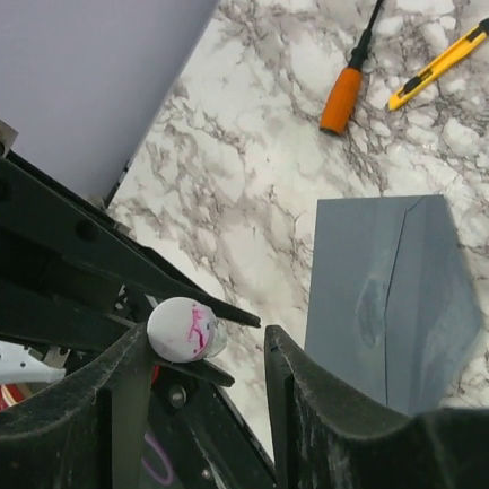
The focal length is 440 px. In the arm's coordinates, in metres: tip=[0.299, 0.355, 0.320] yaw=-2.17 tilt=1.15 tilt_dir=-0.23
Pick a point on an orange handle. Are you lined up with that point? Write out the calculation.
Orange handle: at (343, 95)
Where the gripper would land, going straight down: (213, 332)
Gap right in the image: about -0.070 m (as if seen from straight overhead; perspective puts the point's pixel right of the landing spot)
Gap up in the image: about 0.236 m
Image right, in the arm's axes = (cos(yaw), sin(yaw)) = (cos(-2.17), sin(-2.17)) = (-0.564, -0.826)
Image up, in the arm's axes = (-sin(yaw), cos(yaw)) = (0.826, -0.564)
Move = gap right * image right + gap up * image up = -0.070 * (-0.564, -0.826) + 0.236 * (0.826, -0.564) = (0.234, -0.075) m
New position = tip + move = (0.299, 0.355) + (0.234, -0.075) = (0.533, 0.280) m
Distance to move = sqrt(0.234^2 + (-0.075)^2) = 0.246 m
Lined up (within 0.02 m)? 0.246 >= 0.02, so no
